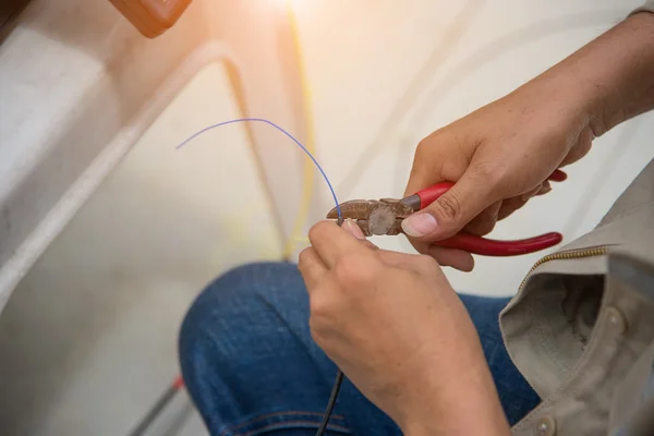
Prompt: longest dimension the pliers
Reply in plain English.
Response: I make the pliers about 15.4 cm.

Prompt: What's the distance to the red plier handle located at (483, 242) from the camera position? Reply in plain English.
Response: It's 59.6 cm away.

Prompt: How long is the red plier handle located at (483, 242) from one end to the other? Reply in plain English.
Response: About 11.4 cm, I think.

